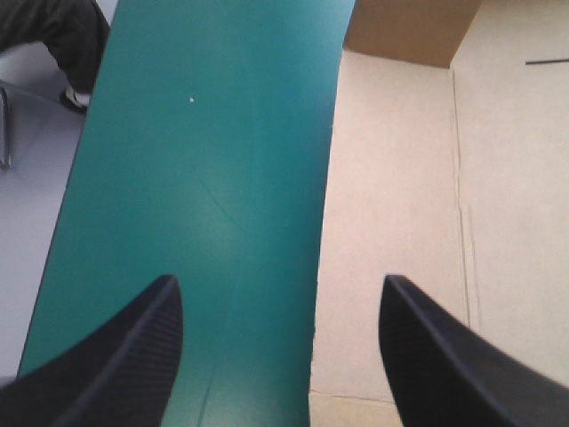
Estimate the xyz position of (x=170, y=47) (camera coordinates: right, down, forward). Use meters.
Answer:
(-0.130, -0.169, 0.518)

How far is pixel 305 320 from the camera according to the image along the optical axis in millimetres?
315

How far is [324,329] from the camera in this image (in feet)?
0.913

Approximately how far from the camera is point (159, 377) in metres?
0.100

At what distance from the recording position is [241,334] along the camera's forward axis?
322 millimetres

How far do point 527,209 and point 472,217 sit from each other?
0.036 meters

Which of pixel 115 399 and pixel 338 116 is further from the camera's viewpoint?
pixel 338 116

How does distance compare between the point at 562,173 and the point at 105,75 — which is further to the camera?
the point at 105,75

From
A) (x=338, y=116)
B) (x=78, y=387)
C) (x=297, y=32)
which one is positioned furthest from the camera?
(x=297, y=32)

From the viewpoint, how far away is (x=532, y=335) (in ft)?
0.892

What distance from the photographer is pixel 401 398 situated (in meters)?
0.103

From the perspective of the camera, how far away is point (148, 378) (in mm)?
93

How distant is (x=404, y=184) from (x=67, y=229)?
307mm

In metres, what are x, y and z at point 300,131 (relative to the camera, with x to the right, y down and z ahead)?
(0.018, -0.056, 0.403)

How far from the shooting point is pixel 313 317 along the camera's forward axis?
314 mm

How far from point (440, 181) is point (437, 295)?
9.0 centimetres

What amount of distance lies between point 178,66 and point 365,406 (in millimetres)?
394

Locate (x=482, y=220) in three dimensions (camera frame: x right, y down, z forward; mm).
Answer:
(144, 20, 316)

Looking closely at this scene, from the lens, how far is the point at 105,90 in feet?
1.666

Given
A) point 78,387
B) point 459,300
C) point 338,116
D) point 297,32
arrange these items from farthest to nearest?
point 297,32, point 338,116, point 459,300, point 78,387

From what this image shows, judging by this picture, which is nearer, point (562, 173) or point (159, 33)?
point (562, 173)

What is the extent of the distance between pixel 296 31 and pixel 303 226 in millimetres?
235

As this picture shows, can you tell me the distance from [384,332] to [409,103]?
0.971ft
